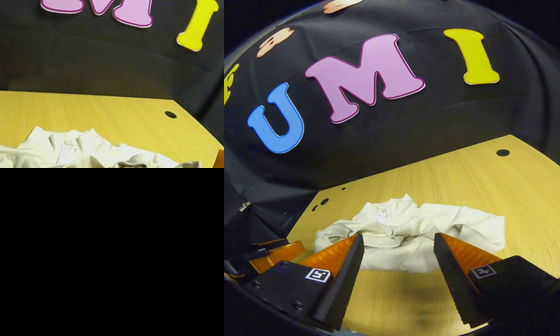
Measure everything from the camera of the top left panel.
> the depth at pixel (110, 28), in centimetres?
49.6 centimetres.
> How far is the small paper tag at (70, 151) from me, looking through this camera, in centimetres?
37.2 centimetres.
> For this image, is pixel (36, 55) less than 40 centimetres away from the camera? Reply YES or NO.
NO.
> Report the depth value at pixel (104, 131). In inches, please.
19.7 inches.
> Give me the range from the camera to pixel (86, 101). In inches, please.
25.2 inches.
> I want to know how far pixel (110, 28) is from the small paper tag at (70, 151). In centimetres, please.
37.6 centimetres.
